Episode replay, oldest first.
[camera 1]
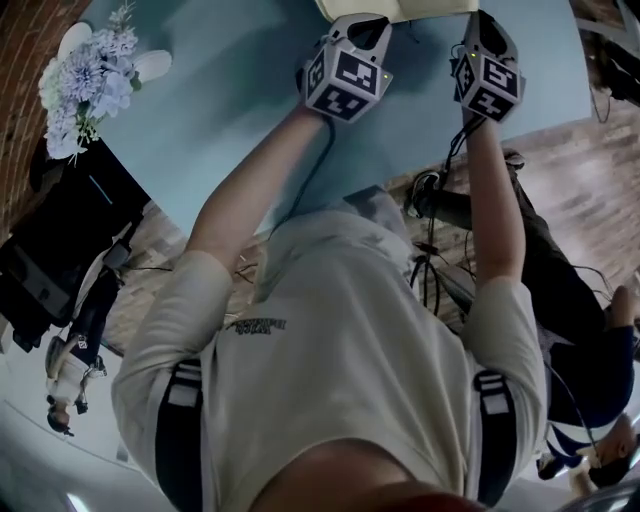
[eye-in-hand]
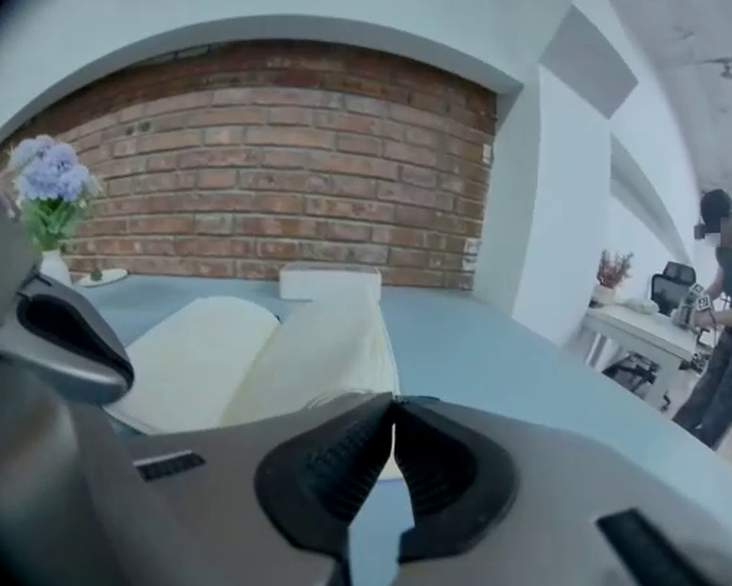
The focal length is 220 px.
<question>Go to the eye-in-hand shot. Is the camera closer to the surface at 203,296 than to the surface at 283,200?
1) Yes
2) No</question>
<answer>1</answer>
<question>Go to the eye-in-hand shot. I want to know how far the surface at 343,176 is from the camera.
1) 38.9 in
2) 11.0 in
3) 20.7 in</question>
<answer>3</answer>
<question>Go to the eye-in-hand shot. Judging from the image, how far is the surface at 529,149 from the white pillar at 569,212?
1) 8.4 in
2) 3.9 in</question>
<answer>1</answer>
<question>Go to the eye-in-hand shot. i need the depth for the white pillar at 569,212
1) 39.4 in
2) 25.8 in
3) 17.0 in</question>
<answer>3</answer>
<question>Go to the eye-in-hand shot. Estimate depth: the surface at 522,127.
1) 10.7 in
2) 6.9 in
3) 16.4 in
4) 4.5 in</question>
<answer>3</answer>
